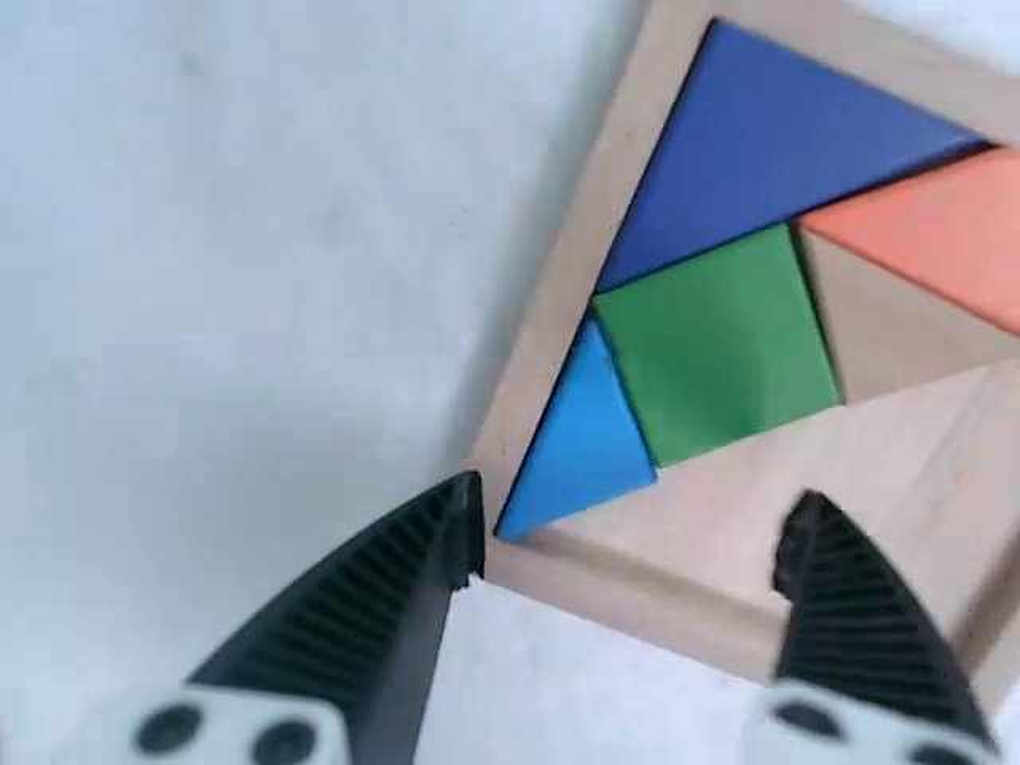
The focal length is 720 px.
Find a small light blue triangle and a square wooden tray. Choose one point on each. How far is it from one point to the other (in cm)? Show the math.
Small light blue triangle: at (584, 431), depth ≈ 15.4 cm
Square wooden tray: at (587, 215), depth ≈ 14.6 cm
Offset across the image ≈ 4.4 cm
Depth offset = 15.4 − 14.6 = 0.8 cm
Straight-line distance = √(offset across the image² + depth offset²) = √(4.4² + 0.8²) = 4.5 cm
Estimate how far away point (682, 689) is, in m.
0.18
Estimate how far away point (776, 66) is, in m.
0.14
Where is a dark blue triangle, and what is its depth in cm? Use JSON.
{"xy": [781, 145], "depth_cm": 14.0}
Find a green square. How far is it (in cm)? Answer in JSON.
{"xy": [717, 343], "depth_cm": 14.6}
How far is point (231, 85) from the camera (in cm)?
15.2
